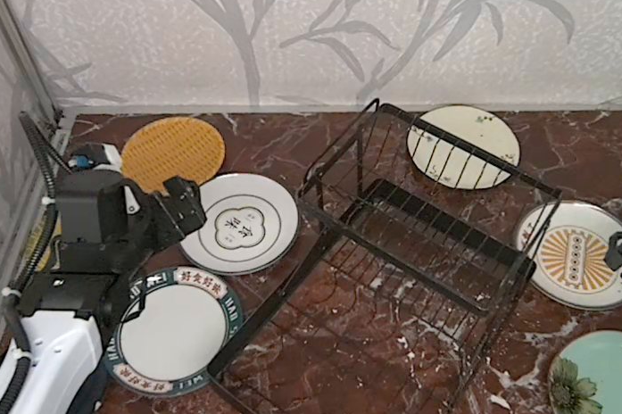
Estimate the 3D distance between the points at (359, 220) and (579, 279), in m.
0.35
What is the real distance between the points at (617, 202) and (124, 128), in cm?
89.1
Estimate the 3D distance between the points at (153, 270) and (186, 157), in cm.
24.0
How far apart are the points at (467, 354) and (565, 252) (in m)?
0.24
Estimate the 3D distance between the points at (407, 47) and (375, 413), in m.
0.64
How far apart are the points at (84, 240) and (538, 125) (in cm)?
88.8
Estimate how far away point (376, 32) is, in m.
1.16
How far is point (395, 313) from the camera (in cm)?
98.4
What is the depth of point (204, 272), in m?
1.00
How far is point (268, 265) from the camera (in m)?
1.02
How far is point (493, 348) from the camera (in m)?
0.94
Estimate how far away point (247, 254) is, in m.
1.05
